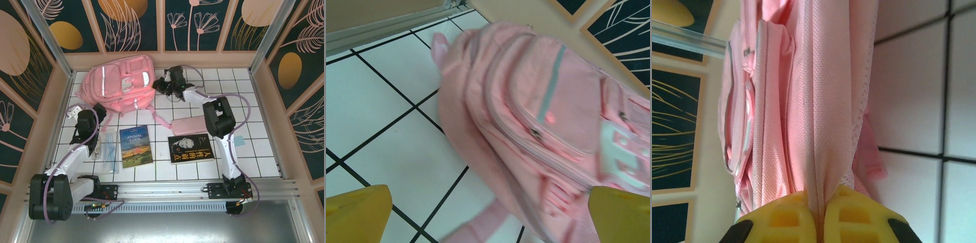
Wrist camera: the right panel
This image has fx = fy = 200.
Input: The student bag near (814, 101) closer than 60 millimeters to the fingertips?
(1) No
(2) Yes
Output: 2
